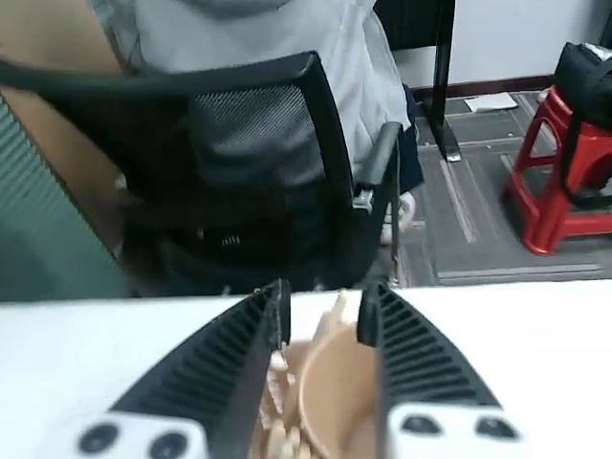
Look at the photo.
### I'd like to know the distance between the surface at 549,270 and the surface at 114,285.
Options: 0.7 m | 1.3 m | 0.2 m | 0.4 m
1.3 m

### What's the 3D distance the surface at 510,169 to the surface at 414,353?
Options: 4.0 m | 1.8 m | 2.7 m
1.8 m

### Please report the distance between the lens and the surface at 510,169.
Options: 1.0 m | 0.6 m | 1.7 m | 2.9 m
1.7 m

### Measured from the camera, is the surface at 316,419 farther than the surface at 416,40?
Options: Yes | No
No

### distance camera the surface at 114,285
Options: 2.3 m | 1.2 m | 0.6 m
1.2 m

